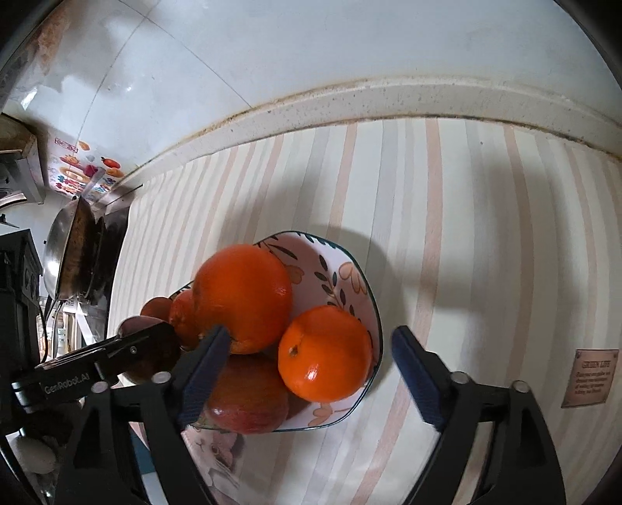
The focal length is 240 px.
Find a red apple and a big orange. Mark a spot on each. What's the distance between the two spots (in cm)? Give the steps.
Red apple: pixel (247, 400), depth ≈ 12.9 cm
Big orange: pixel (243, 297), depth ≈ 13.3 cm
Gap across the image ≈ 6.6 cm
Depth gap = 13.3 - 12.9 = 0.4 cm
Total distance = √(gap across the image² + depth gap²) = √(6.6² + 0.4²) = 6.6 cm
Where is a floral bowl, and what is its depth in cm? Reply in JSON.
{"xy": [342, 279], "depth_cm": 17.0}
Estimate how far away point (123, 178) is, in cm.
48.2
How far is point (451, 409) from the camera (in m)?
0.06
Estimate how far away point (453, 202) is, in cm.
16.2
